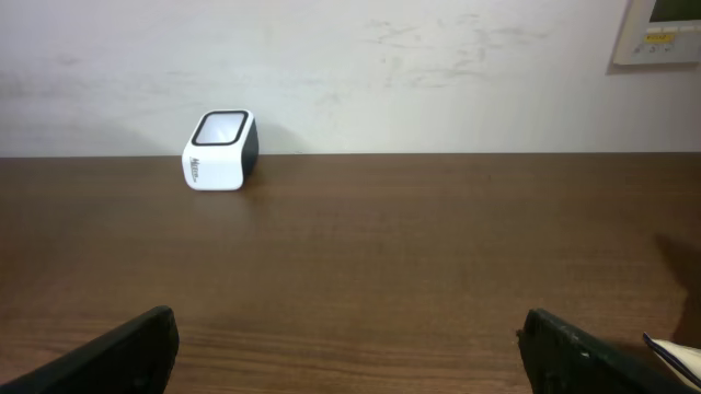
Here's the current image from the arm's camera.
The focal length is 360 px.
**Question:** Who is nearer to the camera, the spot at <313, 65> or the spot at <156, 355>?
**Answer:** the spot at <156, 355>

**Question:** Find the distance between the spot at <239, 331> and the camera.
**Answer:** 12.1 inches

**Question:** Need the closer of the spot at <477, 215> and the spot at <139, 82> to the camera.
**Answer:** the spot at <477, 215>

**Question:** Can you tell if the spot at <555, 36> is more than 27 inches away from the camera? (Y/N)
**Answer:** N

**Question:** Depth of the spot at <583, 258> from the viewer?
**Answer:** 14.4 inches

